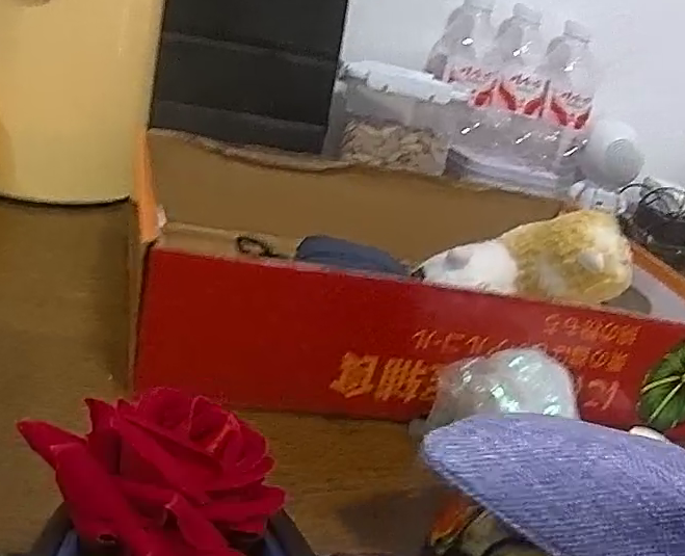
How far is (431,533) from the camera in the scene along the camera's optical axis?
27.7 centimetres

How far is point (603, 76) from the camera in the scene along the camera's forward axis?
88.0 cm

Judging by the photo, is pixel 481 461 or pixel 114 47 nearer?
pixel 481 461

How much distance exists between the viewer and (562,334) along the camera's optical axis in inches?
13.95

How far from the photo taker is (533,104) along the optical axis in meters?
0.816

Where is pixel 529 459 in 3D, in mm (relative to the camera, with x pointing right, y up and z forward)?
(59, -54, 228)

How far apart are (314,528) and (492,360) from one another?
4.08 inches

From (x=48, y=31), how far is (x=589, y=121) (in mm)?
612

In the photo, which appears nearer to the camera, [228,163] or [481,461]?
[481,461]

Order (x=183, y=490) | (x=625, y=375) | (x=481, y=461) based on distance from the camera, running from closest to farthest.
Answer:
1. (x=183, y=490)
2. (x=481, y=461)
3. (x=625, y=375)

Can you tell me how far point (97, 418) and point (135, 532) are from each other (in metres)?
0.024

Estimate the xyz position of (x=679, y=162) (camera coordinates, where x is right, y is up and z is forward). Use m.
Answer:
(0.449, 0.153, 0.949)

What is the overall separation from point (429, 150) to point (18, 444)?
526 millimetres

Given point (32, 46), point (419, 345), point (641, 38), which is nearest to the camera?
point (419, 345)

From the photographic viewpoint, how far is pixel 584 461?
0.223 metres

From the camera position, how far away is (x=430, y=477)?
1.042ft

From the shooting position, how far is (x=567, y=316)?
350mm

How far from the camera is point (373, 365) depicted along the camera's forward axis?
0.337m

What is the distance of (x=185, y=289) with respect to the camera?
0.987 ft

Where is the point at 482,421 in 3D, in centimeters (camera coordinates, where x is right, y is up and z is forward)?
(4.7, -4.6, 25.1)

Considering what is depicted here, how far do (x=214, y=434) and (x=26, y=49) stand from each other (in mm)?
441

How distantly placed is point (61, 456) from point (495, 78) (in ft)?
2.457

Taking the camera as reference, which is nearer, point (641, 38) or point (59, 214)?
point (59, 214)
